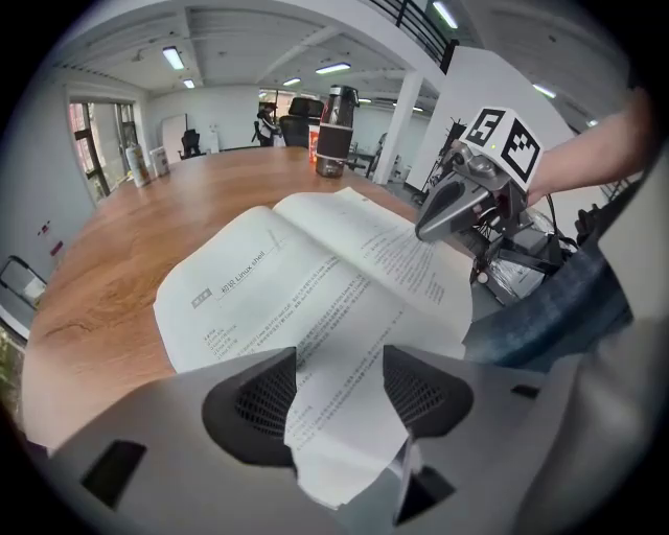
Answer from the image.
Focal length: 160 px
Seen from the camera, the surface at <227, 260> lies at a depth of 148mm.
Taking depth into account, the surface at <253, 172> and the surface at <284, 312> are 451mm apart.
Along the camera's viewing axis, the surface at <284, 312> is 124mm out.
